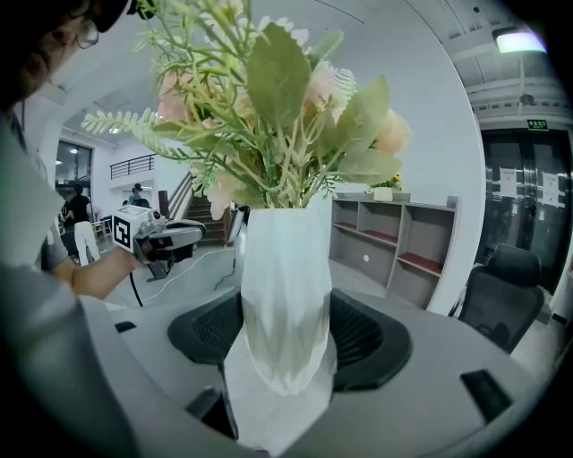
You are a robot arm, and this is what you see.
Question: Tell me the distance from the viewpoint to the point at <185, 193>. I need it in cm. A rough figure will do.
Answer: It's roughly 314 centimeters from the lens.

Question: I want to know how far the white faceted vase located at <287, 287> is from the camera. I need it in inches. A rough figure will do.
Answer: Around 3 inches.

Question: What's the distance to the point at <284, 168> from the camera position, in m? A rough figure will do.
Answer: 0.08 meters.

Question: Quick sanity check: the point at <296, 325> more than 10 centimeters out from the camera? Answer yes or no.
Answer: No.

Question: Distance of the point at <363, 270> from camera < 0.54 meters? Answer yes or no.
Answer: No.

